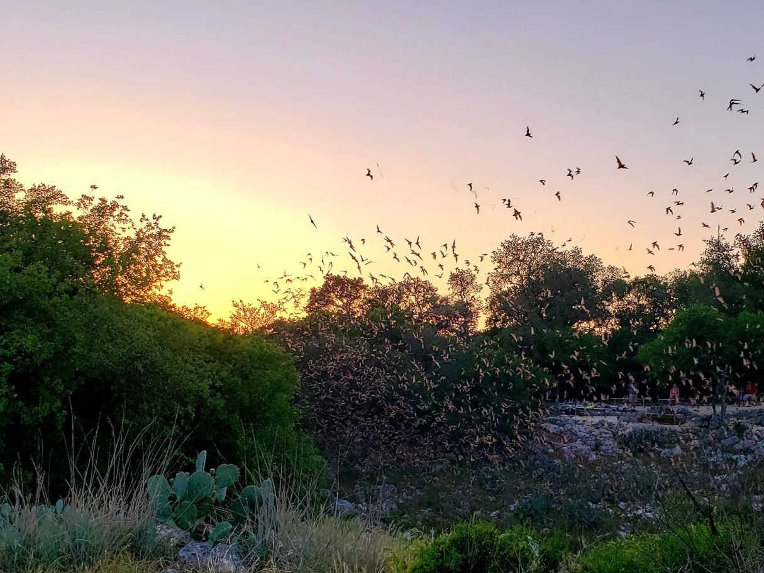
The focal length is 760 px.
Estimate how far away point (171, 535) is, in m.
6.320
